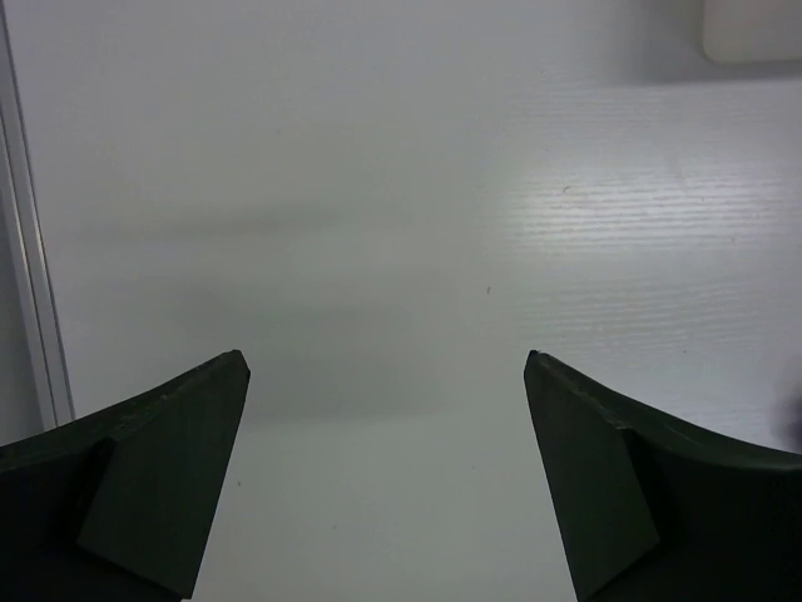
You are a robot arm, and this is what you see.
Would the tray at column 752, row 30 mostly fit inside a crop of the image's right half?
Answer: yes
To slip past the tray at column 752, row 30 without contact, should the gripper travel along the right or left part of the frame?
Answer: left
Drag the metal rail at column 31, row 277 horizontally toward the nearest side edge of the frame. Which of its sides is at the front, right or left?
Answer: left
